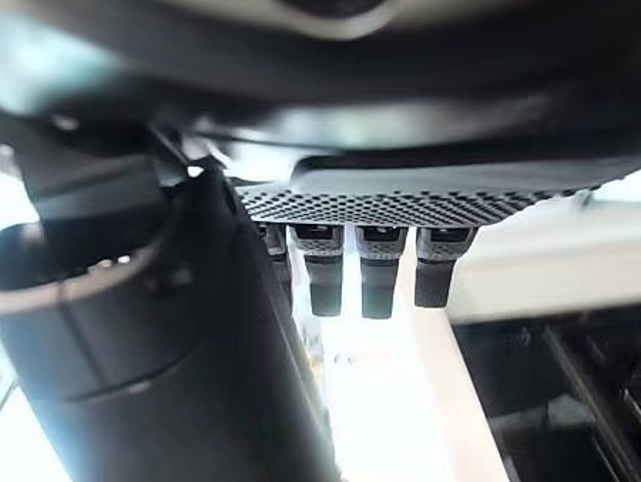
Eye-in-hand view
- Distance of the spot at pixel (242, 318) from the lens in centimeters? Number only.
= 6.0
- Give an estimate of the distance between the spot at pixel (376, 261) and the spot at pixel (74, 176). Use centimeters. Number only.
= 12.6
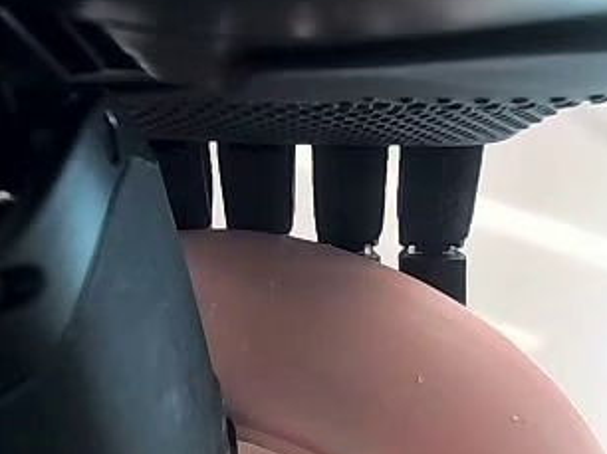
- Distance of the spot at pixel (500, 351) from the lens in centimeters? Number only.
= 12.0
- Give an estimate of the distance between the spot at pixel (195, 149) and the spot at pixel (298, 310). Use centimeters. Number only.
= 5.2
